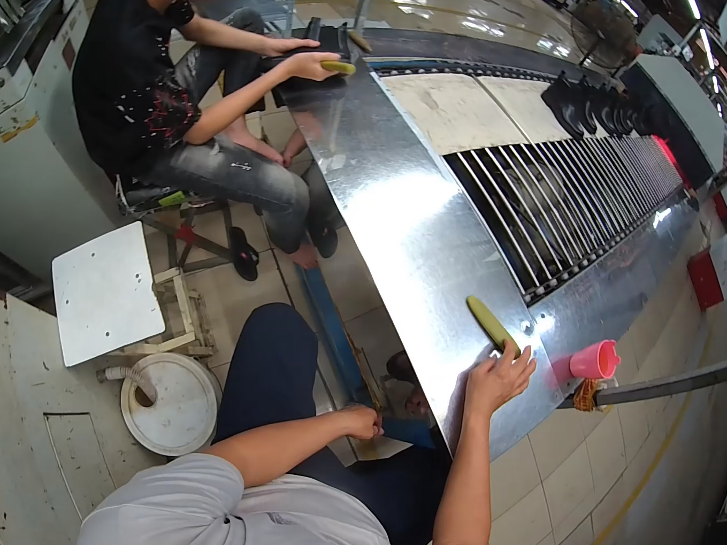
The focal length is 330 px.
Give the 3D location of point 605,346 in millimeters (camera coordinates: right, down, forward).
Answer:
(534, 161, 559)

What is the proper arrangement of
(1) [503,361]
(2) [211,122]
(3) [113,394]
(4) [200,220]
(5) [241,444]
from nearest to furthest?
1. (5) [241,444]
2. (1) [503,361]
3. (2) [211,122]
4. (3) [113,394]
5. (4) [200,220]

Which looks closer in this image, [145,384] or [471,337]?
[471,337]

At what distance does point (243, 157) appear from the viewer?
684 mm

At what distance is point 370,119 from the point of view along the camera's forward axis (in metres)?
0.75

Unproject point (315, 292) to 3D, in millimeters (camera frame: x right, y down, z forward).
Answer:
(-161, 67, 1091)

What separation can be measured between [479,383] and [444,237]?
296mm

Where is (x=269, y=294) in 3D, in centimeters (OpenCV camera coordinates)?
(-37.7, 8.8, 128.9)

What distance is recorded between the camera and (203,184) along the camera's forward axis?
2.232 feet

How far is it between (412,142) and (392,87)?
1.002ft

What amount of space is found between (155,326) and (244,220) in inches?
32.79

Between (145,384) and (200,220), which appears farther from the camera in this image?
(200,220)

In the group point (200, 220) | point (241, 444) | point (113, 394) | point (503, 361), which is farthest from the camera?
point (200, 220)

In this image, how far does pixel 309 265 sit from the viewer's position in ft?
3.50

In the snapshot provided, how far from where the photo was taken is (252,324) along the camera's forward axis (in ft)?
2.00

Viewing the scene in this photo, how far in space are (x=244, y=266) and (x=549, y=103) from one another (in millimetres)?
1448

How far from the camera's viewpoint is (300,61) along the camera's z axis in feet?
1.95

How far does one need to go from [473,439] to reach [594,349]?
1.114ft

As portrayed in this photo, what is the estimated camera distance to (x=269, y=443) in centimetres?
40.8

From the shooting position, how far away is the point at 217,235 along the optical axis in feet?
4.16

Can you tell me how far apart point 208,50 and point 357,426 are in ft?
3.39

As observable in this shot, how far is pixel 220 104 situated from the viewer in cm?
57.1

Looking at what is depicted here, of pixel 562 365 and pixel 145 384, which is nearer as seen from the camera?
pixel 562 365
